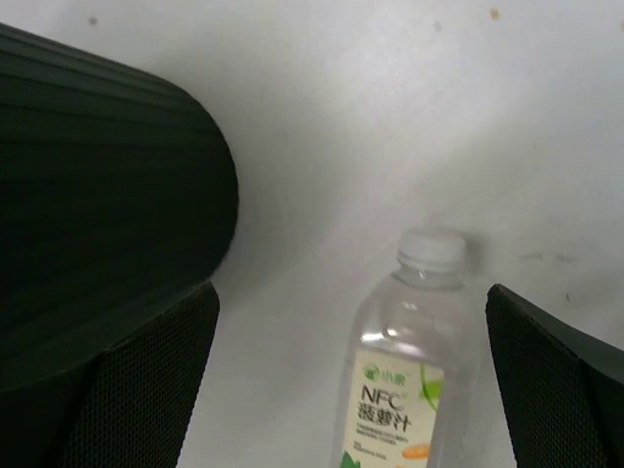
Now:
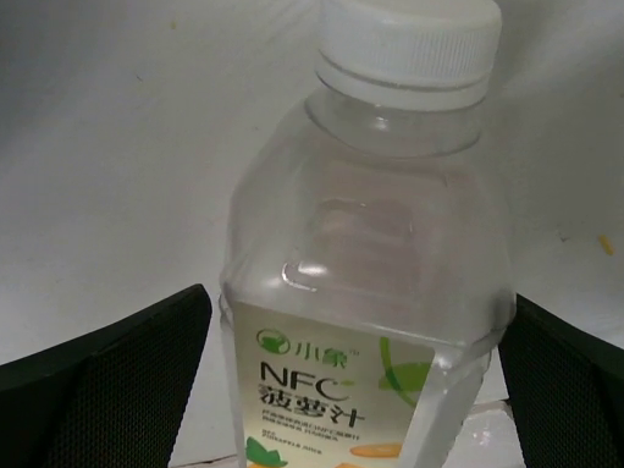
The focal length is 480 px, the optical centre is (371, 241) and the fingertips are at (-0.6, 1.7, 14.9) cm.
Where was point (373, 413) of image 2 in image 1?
[415, 419]
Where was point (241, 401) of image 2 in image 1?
[345, 422]
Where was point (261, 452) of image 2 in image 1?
[350, 465]
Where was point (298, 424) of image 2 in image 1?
[375, 433]
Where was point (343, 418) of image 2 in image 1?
[400, 424]
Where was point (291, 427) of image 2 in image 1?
[371, 436]
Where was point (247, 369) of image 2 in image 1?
[355, 392]
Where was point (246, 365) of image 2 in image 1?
[355, 390]
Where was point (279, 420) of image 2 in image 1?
[365, 432]
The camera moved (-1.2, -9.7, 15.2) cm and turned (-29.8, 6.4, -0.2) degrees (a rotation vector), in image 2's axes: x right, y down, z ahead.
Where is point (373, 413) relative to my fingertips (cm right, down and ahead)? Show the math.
Same point in image 1: (415, 419)
Lens distortion: small
Without the rotation = (415, 419) rotated by (29.8, -6.4, 0.2) degrees = (359, 161)
Shift in y = 161 − 413 = -252 px
Pixels from centre = 161 − 241 = -80 px
Depth = (focal length × move down − pixels from centre × move ahead) ÷ shift = (480 × (-9.7) − (-80) × 15.2) ÷ (-252) = (-4656 − (-1216)) ÷ (-252) = -3440 ÷ (-252) = 13.7 cm
Right of the camera = (x − centre x) × depth ÷ focal length = (373 − 371) × 13.7 ÷ 480 = 0.1 cm
Down from the camera = (y − centre y) × depth ÷ focal length = (413 − 241) × 13.7 ÷ 480 = 4.9 cm
Offset = (right, down, depth) − fingertips = (0.1, 4.9, 13.7) − (-0.6, 1.7, 14.9) = (0.7, 3.2, -1.2) cm
If I closed now, would that point be between the fingertips? maybe
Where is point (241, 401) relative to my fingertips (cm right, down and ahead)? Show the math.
Same point in image 1: (345, 422)
Lens distortion: small
Without the rotation = (345, 422) rotated by (29.8, -6.4, 0.2) degrees = (292, 164)
Shift in y = 164 − 401 = -237 px
Pixels from centre = 164 − 241 = -77 px
Depth = (focal length × move down − pixels from centre × move ahead) ÷ shift = (480 × (-9.7) − (-77) × 15.2) ÷ (-237) = (-4656 − (-1170.4)) ÷ (-237) = -3485.6 ÷ (-237) = 14.7 cm
Right of the camera = (x − centre x) × depth ÷ focal length = (241 − 371) × 14.7 ÷ 480 = -4.0 cm
Down from the camera = (y − centre y) × depth ÷ focal length = (401 − 241) × 14.7 ÷ 480 = 4.9 cm
Offset = (right, down, depth) − fingertips = (-4.0, 4.9, 14.7) − (-0.6, 1.7, 14.9) = (-3.4, 3.2, -0.2) cm
If I closed now, would that point be between the fingertips? no
